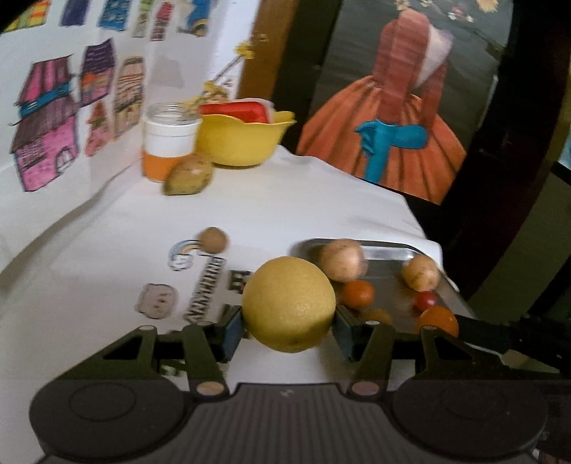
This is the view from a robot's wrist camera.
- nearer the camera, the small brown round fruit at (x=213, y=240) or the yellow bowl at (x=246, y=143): the small brown round fruit
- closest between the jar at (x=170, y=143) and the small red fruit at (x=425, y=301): the small red fruit
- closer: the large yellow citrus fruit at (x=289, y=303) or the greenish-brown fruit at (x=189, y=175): the large yellow citrus fruit
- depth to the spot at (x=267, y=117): 399 mm
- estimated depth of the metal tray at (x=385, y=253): 334 mm
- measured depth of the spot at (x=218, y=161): 418 mm
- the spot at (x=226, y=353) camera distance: 101 mm
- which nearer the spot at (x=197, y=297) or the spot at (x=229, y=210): the spot at (x=197, y=297)
